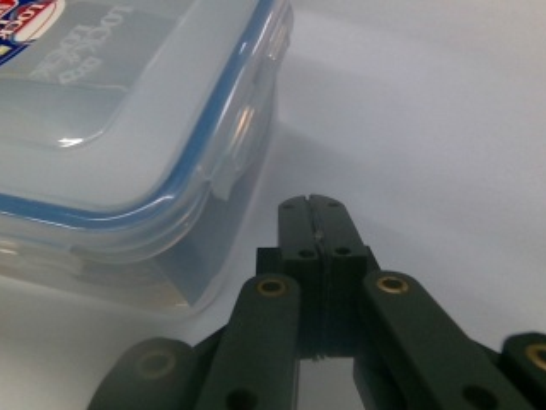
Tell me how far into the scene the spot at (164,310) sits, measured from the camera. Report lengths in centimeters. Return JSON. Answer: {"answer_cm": 13.5}
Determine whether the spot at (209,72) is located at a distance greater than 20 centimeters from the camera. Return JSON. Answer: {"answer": false}
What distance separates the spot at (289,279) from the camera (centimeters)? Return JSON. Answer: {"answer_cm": 7.4}
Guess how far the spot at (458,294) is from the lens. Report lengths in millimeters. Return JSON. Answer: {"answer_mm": 131}
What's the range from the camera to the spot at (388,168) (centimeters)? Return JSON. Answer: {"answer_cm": 16.3}
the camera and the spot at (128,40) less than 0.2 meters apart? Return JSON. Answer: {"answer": true}
